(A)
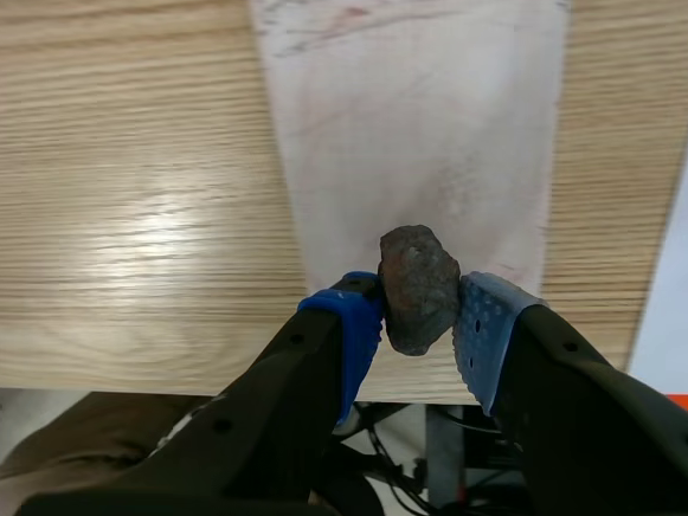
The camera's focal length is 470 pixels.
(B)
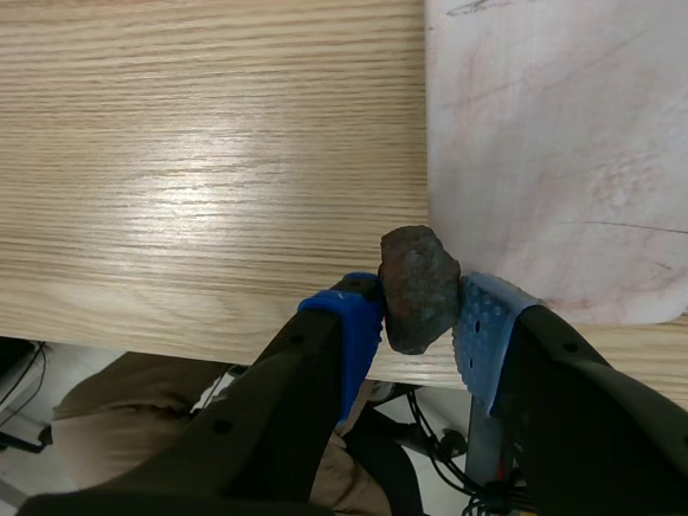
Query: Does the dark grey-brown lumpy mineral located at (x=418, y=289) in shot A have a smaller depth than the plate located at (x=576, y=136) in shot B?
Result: No.
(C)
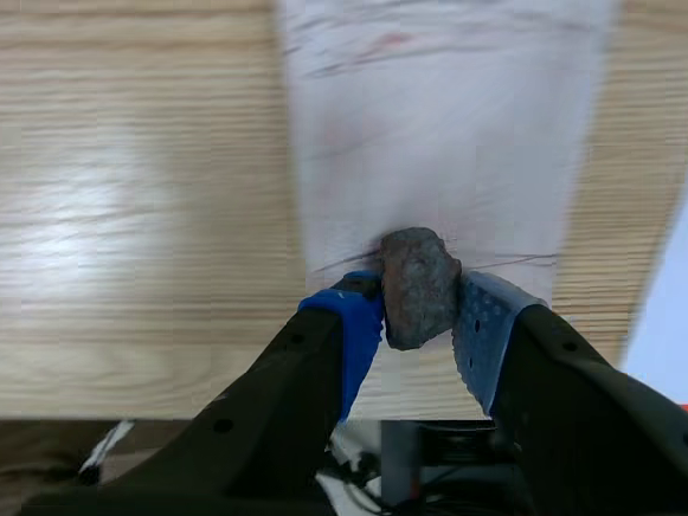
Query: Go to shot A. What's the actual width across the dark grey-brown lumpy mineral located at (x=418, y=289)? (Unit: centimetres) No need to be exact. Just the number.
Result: 2
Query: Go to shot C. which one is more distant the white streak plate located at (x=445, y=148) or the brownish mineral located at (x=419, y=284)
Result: brownish mineral
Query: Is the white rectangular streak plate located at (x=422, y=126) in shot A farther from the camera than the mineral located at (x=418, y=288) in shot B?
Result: No.
